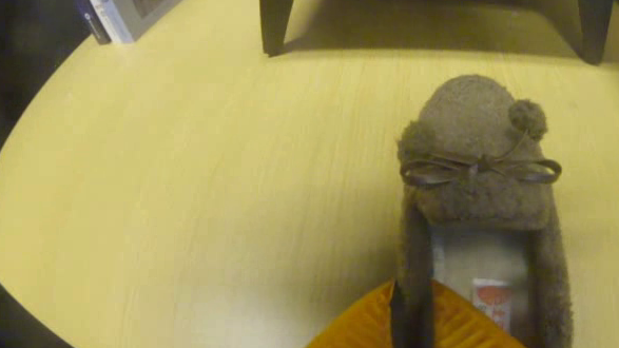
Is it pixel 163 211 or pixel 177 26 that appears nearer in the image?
pixel 163 211

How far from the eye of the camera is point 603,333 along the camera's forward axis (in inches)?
5.10

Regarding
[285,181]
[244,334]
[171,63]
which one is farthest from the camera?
[171,63]

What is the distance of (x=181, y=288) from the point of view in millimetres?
221

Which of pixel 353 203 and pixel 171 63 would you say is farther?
pixel 171 63

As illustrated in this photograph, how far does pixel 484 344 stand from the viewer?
8.9 centimetres

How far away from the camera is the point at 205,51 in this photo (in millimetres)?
375

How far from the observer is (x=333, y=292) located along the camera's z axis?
0.642 ft

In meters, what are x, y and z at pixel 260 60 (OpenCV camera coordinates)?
(-0.056, -0.129, 0.337)

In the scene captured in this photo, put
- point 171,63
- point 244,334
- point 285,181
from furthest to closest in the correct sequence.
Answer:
point 171,63 > point 285,181 > point 244,334

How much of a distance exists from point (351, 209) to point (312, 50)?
7.85 inches

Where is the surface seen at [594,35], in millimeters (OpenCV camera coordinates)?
(258, -155, 219)

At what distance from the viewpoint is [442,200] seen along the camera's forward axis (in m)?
0.13

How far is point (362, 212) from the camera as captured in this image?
0.722 ft

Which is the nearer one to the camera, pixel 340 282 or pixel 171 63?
pixel 340 282

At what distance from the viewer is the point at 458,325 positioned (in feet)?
0.34

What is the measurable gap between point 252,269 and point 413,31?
11.56 inches

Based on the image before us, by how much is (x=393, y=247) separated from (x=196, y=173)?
0.17 m

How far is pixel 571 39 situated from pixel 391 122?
245 mm

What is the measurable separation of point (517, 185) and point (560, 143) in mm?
137

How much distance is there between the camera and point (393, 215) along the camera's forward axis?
0.21 m

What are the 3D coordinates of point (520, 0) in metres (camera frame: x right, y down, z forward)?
(0.247, -0.256, 0.322)

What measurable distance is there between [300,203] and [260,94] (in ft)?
0.43
